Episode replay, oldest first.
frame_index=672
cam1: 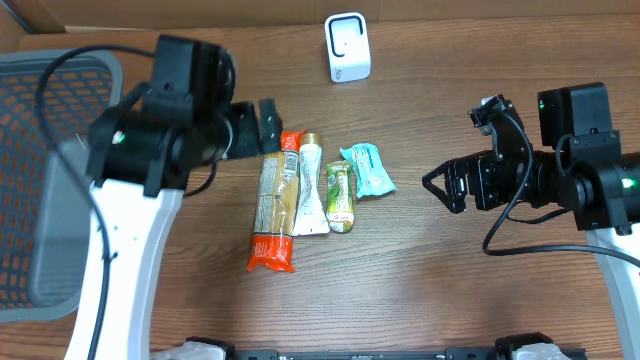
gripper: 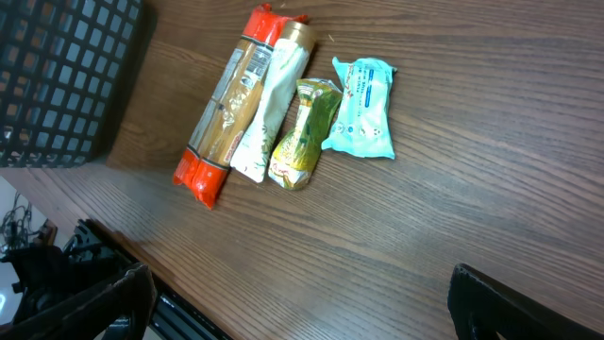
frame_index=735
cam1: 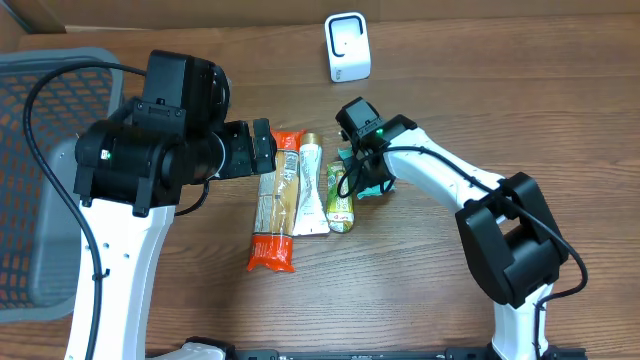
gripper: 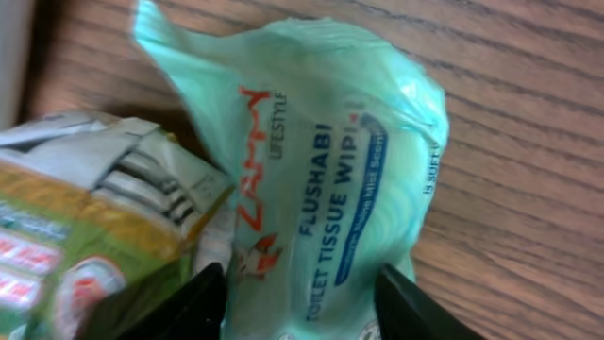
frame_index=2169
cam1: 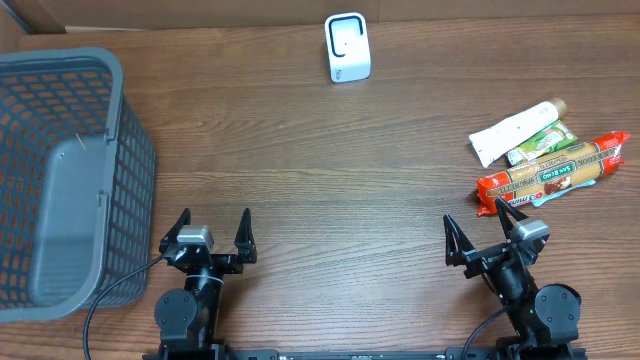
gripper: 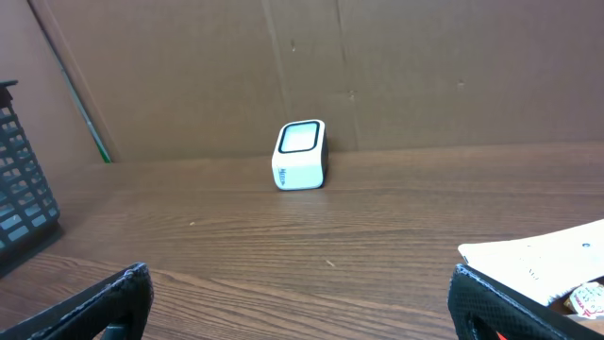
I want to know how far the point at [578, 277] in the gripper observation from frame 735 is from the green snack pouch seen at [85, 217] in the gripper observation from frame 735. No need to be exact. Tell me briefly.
Roughly 17 cm in a straight line.

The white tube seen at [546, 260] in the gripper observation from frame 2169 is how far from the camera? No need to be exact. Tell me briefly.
Its depth is about 26 cm.

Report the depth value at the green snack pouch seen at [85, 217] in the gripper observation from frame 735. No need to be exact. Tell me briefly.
Estimated at 6 cm.

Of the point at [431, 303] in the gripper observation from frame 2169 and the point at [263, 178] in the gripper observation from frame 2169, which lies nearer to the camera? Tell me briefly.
The point at [431, 303] in the gripper observation from frame 2169 is closest.

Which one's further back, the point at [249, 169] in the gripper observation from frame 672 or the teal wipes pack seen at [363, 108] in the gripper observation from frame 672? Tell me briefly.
I think the point at [249, 169] in the gripper observation from frame 672.

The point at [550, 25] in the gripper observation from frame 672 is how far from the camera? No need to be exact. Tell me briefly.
That's 32 cm.

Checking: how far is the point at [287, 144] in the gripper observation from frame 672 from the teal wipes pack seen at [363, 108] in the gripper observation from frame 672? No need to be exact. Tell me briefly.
~10 cm

